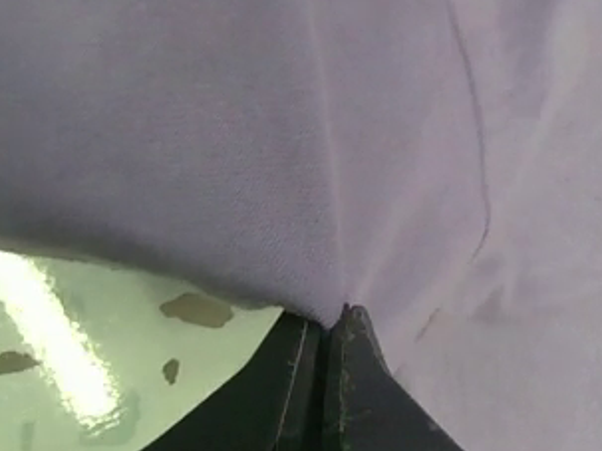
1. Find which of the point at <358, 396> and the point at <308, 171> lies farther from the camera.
the point at <308, 171>
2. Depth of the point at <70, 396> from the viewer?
0.238 meters
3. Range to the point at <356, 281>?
0.247 meters
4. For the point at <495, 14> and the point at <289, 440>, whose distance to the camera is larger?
the point at <495, 14>
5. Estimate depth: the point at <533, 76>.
0.247 meters
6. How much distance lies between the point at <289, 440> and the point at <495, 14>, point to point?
0.186 meters
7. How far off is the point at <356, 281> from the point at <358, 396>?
0.151 meters
